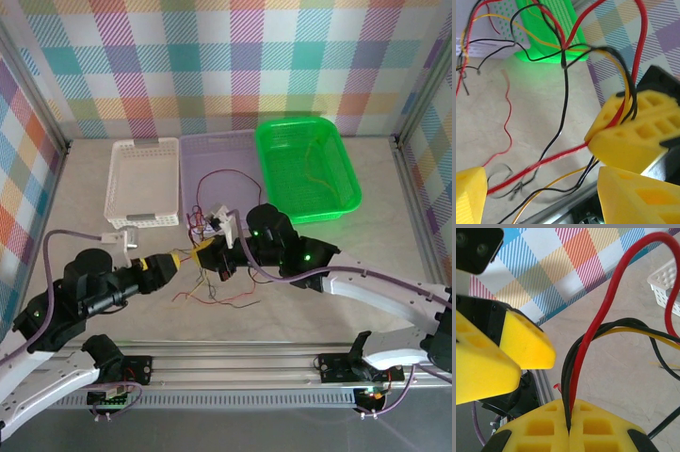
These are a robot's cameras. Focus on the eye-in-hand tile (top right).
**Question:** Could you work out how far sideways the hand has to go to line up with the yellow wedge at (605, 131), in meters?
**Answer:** Right: 0.037 meters

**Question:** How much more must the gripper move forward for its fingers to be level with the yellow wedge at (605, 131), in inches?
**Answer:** ~1.2 inches

